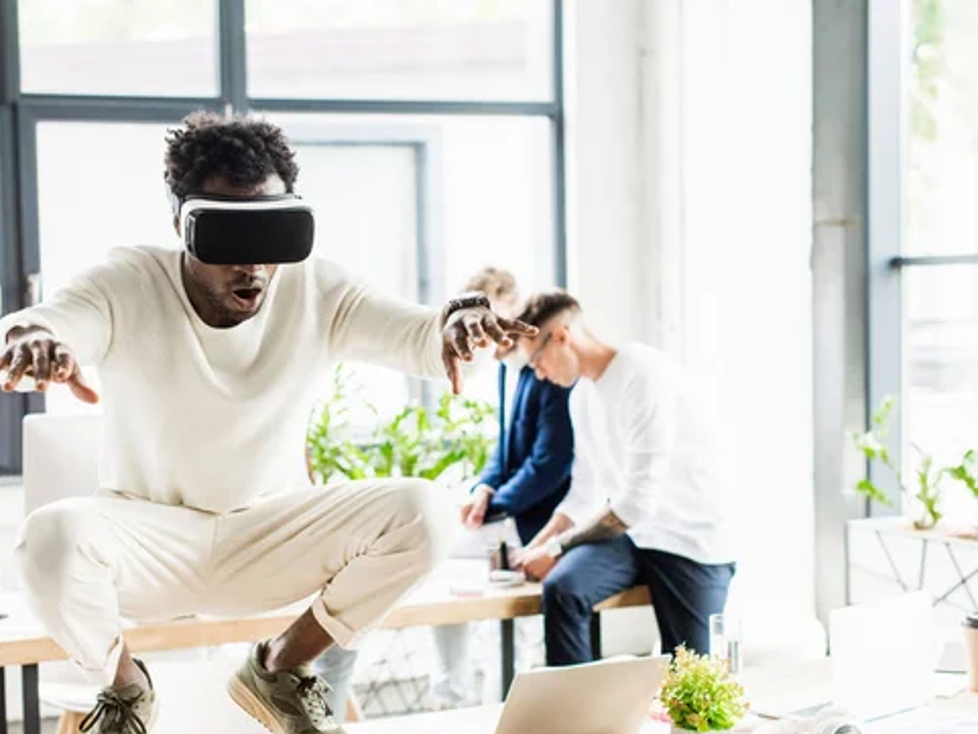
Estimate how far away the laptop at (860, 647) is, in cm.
289.6
